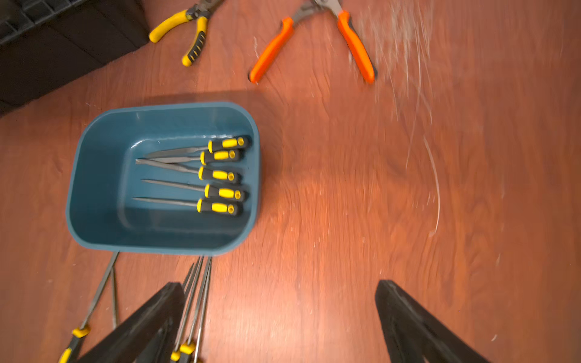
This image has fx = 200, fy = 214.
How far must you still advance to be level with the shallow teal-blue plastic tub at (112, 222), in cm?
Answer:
Around 16.9 centimetres
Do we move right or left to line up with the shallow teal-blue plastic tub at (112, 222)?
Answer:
Left
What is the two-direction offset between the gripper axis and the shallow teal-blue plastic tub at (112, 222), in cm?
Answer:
Left 24.5 centimetres, then down 9.3 centimetres
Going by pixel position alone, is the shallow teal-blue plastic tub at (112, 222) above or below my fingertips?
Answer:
Above
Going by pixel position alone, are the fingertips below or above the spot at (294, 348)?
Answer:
Above
